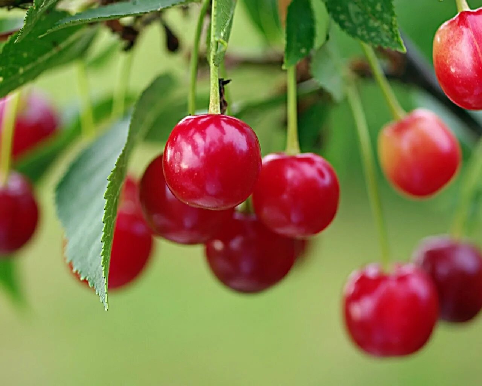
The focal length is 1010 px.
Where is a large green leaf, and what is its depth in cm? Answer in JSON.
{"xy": [101, 189], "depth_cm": 24.2}
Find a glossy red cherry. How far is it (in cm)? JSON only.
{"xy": [211, 161], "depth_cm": 19.4}
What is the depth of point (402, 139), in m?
0.259
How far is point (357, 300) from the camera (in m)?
0.279
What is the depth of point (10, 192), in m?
0.275
